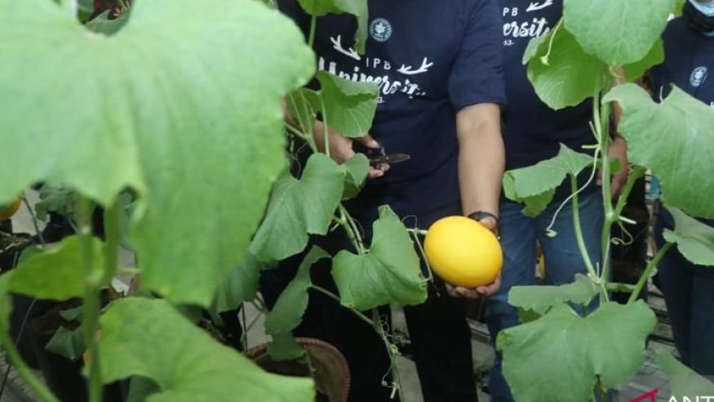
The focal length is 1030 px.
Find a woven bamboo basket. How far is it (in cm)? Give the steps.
Pixel: (322, 371)
Opposite edges: (261, 343), (349, 388)
Span in pixels = sqrt((349 - 261)**2 + (388 - 343)**2) = 99 px
Physical span ~ 20.3 cm
Distance from the camera = focal length * physical span / span in pixels = 1030 * 20.3 / 99 = 211.2 cm
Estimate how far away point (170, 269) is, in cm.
100.0
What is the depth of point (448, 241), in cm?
187.6
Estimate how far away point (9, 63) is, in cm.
98.8
